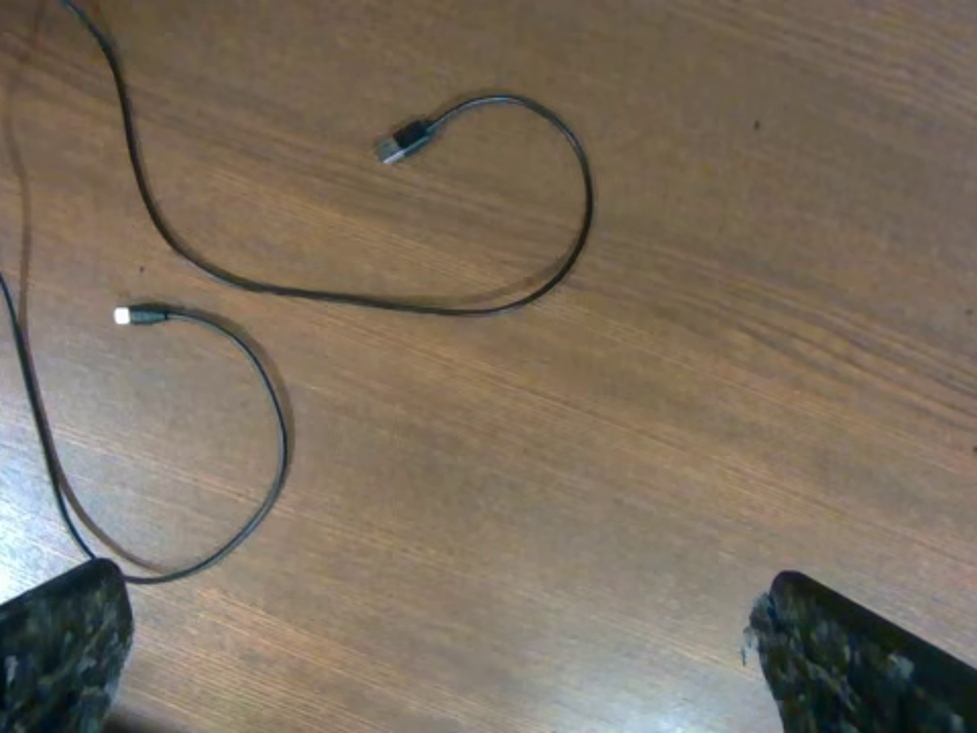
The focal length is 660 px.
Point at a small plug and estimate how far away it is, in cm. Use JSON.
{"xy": [410, 139], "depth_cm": 36.7}
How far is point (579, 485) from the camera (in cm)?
36.0
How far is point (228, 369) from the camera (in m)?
0.360
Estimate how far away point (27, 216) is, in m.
0.362
